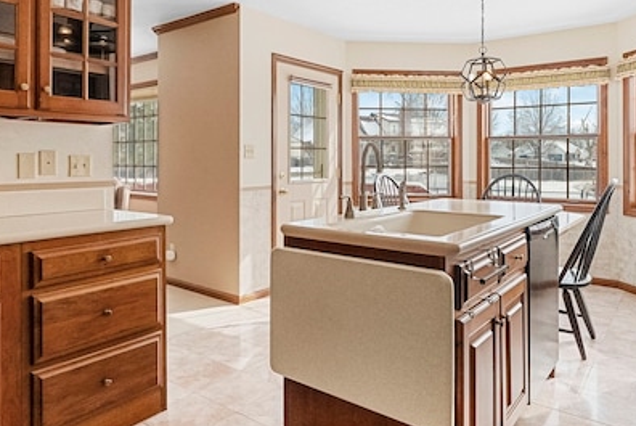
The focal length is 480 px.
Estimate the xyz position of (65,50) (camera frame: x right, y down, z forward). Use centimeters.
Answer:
(-119, -77, 222)

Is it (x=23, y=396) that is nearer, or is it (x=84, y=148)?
(x=23, y=396)

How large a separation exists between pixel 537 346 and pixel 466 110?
11.2 feet

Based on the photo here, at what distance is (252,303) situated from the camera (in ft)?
13.9

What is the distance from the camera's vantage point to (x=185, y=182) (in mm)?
4426

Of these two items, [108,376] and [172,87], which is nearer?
[108,376]

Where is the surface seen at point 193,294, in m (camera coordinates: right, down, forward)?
(-1.10, 0.71, 4.42)

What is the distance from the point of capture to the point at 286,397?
1.90 meters

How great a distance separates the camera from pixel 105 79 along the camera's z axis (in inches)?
94.1

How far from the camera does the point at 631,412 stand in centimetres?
240

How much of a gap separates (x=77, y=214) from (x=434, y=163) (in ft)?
12.9

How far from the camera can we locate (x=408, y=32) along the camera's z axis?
4797 mm

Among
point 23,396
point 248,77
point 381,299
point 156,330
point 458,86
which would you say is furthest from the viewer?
point 458,86

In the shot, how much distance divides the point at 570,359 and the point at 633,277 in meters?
1.90

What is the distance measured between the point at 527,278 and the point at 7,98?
7.82 ft

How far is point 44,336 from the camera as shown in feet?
6.31

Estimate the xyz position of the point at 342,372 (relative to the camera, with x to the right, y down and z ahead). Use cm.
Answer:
(9, 53, 170)

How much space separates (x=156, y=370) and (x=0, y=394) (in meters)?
0.65

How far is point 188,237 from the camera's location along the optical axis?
14.6 feet

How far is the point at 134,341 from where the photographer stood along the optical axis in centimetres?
225

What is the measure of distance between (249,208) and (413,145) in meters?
2.17

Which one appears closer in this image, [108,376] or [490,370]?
[490,370]

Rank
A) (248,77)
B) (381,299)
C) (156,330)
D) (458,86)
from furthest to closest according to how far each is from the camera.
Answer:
1. (458,86)
2. (248,77)
3. (156,330)
4. (381,299)
